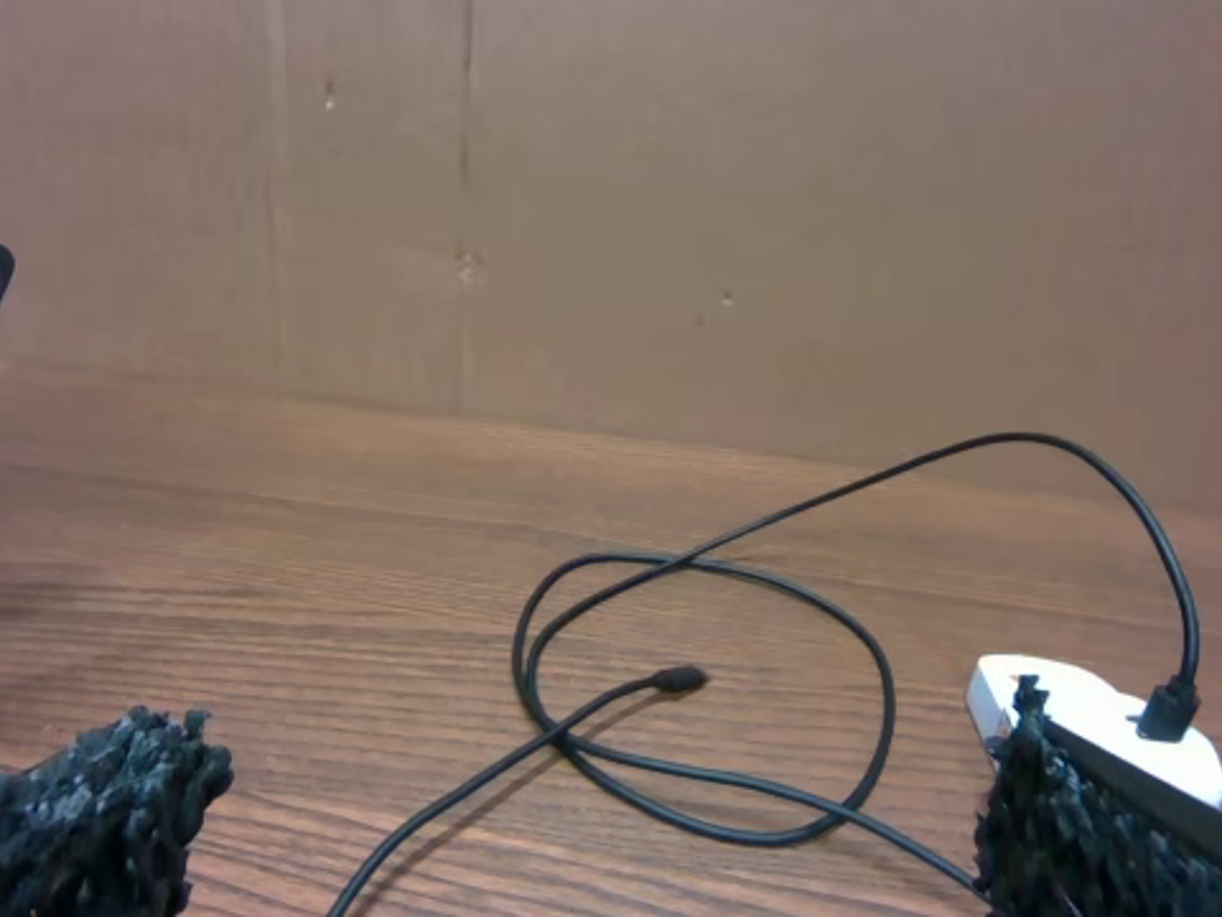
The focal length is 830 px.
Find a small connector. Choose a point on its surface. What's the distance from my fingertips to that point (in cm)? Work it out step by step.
Where the fingertips would meet: at (601, 758), depth ~ 9.5 cm
Small connector: at (1174, 701), depth ~ 28.3 cm
Ahead = object depth - fingertip depth = 28.3 - 9.5 = 18.8 cm
Right of the fingertips ~ 19.8 cm
Down from the fingertips ~ 5.0 cm
Straight-line distance = sqrt(ahead**2 + right**2 + down**2) = sqrt(18.8**2 + 19.8**2 + 5.0**2) = 27.8 cm
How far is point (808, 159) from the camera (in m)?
0.549
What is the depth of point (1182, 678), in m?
0.282
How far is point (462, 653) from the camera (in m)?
0.392
